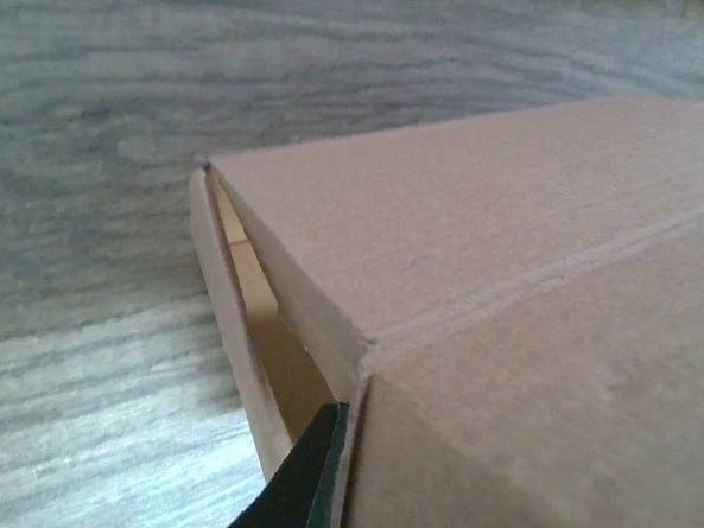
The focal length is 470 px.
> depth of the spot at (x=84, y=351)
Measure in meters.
Close to 0.152m.
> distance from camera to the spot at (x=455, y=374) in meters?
Maybe 0.065m.
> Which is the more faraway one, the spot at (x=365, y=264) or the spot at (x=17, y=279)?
The spot at (x=17, y=279) is further away.
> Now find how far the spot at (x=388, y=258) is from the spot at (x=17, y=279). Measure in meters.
Estimated: 0.121m.
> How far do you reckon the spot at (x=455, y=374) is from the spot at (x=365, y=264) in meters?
It comes to 0.032m.
